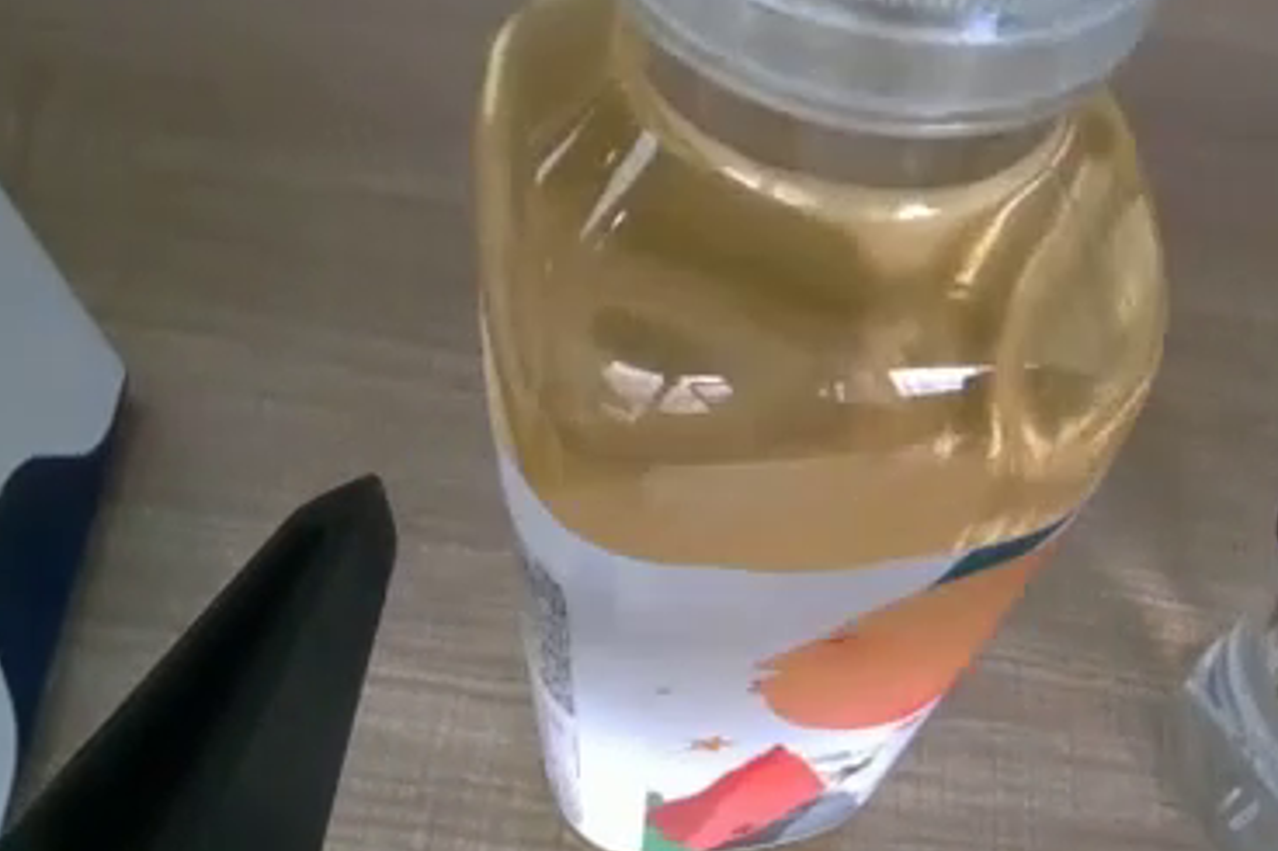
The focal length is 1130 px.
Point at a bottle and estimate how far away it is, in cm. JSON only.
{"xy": [821, 255], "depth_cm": 8.4}
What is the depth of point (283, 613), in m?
0.097
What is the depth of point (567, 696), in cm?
13.9
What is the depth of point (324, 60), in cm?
29.2
